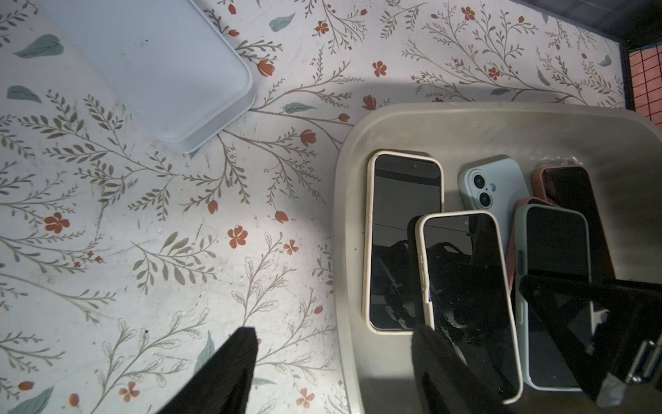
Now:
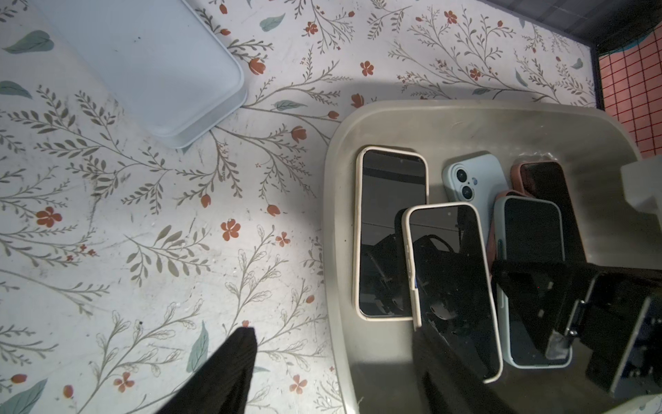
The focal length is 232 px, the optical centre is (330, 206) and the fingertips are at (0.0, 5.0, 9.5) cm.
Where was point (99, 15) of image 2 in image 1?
[107, 17]
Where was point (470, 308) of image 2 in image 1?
[486, 320]
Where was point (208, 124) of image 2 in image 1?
[215, 128]
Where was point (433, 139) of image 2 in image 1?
[449, 143]
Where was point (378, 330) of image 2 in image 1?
[389, 344]
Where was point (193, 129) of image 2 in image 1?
[201, 133]
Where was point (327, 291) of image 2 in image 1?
[337, 302]
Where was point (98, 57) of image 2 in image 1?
[105, 60]
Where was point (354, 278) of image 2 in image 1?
[364, 288]
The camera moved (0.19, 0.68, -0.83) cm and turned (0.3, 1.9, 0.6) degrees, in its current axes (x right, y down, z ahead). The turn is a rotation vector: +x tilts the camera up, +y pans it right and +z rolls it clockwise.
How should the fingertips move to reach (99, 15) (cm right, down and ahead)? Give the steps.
In image 1: (107, 17)
Lens distortion: small
With the camera's turn undone = (107, 17) rotated by (-0.3, -1.9, -0.6) degrees = (91, 15)
Disparity in x = 91 - 99 = -8 px, too small to triangulate
Depth ≈ 17.4 cm
Right of the camera ≈ -17.3 cm
Down from the camera ≈ -13.5 cm
From the fingertips = (right, down, depth) - fingertips = (-17.3, -13.5, 17.4) - (0.0, 5.0, 9.5) = (-17.3, -18.5, 7.9) cm
Is that point where the fingertips would close? no
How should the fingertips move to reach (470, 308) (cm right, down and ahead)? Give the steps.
In image 1: (486, 320)
Lens distortion: small
With the camera's turn undone = (486, 320) rotated by (-0.3, -1.9, -0.6) degrees = (477, 317)
Disparity in y = 317 - 308 = 9 px, too small to triangulate
Depth ≈ 20.8 cm
Right of the camera ≈ 12.6 cm
Down from the camera ≈ 8.6 cm
From the fingertips = (right, down, depth) - fingertips = (12.6, 8.6, 20.8) - (0.0, 5.0, 9.5) = (12.6, 3.6, 11.3) cm
Is that point where the fingertips would close? no
